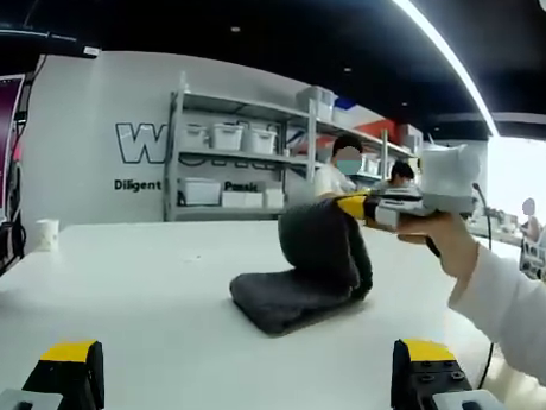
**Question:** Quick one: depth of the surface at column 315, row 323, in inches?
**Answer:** About 12.6 inches from the camera.

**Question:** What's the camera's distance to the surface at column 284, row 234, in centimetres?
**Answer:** About 40.3 centimetres from the camera.

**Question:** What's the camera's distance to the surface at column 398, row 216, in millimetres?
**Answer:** It's roughly 270 millimetres from the lens.

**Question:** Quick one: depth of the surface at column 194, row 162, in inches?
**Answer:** The depth is 109.4 inches.

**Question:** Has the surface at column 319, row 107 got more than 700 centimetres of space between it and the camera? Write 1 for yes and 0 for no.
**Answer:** 0

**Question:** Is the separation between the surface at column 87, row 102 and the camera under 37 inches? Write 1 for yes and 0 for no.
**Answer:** 0

